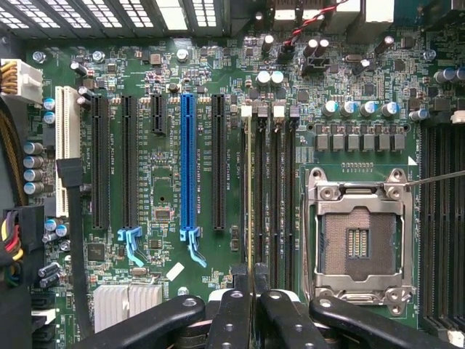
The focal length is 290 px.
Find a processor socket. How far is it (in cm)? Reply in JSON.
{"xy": [357, 225], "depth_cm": 19.4}
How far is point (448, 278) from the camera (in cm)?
19.6
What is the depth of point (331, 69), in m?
0.197
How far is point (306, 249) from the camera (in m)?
0.196
